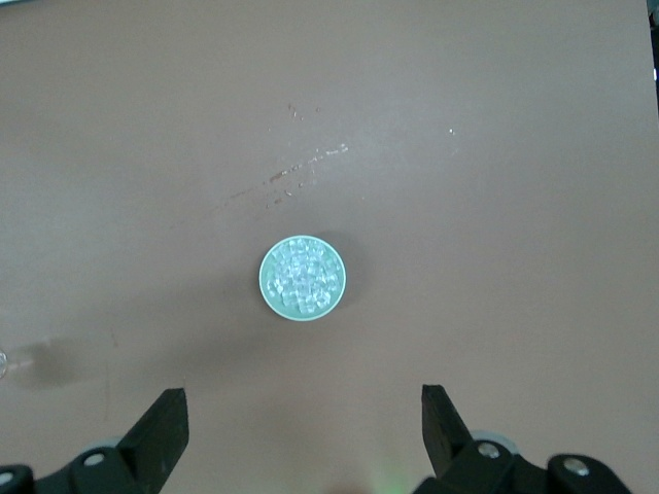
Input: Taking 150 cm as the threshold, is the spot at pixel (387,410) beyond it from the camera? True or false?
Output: False
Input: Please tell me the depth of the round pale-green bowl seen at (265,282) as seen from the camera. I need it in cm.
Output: 62.4 cm
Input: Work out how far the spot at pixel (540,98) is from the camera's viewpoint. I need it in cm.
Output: 65.4 cm
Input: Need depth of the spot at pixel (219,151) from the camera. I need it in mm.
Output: 642 mm
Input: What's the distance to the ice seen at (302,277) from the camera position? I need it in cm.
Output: 63.0 cm
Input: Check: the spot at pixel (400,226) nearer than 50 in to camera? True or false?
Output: True
